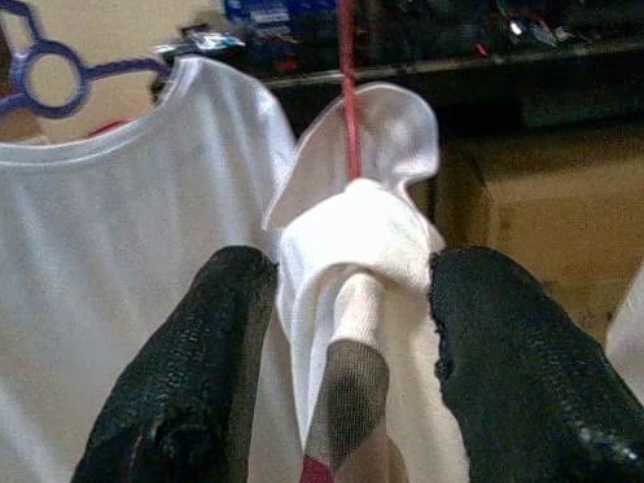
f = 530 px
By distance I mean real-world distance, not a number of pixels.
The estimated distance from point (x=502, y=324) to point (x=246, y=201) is 31.1cm.
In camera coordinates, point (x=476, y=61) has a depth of 81.3cm.
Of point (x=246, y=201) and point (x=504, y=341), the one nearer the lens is point (x=504, y=341).
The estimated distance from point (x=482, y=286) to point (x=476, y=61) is 81.5cm.
